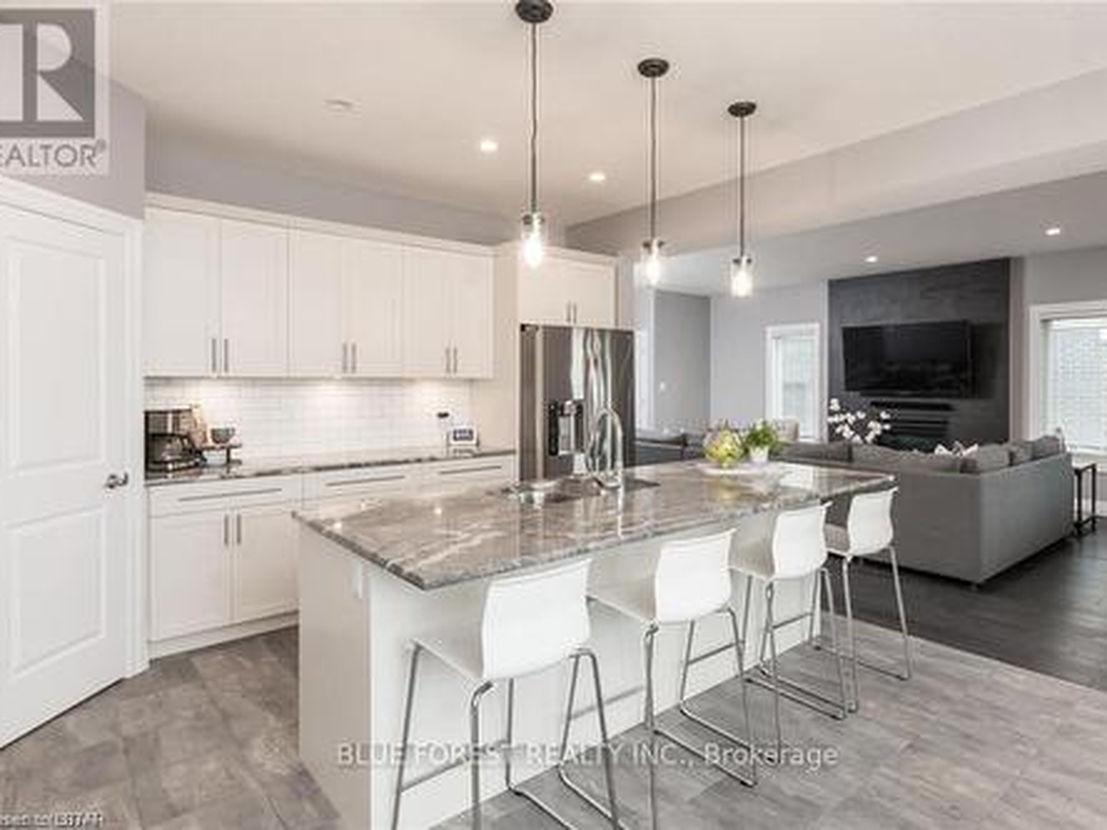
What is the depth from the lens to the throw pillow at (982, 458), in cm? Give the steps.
Edges: (962, 461), (1009, 455)
True span parallel to the image plane ≈ 34.0 cm
Apparent span = √((1009 − 962)² + (461 − 455)²) = 47 px
Focal length ≈ 660 px
Distance = focal length × true span ÷ apparent span = 660 × 34.0 ÷ 47 = 477.4 cm
